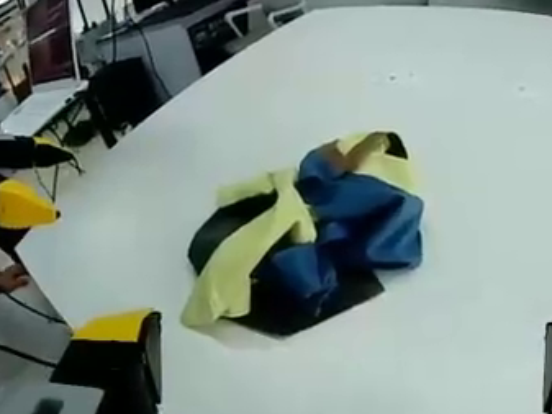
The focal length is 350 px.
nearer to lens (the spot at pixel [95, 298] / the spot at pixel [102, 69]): the spot at pixel [95, 298]
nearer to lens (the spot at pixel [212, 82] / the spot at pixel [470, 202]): the spot at pixel [470, 202]
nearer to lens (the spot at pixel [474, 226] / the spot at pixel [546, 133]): the spot at pixel [474, 226]
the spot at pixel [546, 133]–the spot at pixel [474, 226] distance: 21.0 cm
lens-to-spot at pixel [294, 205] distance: 27.6 cm
